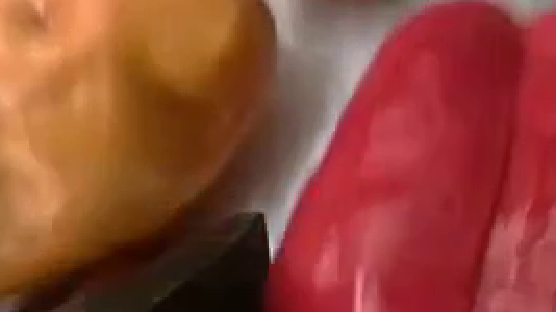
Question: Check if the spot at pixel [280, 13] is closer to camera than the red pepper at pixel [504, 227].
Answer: no

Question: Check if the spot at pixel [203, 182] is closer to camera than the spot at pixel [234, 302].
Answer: no

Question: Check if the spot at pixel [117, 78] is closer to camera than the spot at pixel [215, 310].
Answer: no

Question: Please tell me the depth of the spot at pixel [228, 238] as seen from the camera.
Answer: 9.7 cm

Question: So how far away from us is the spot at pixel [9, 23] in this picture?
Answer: 11.1 cm

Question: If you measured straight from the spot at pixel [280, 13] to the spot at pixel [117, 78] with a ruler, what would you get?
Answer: 6.4 cm

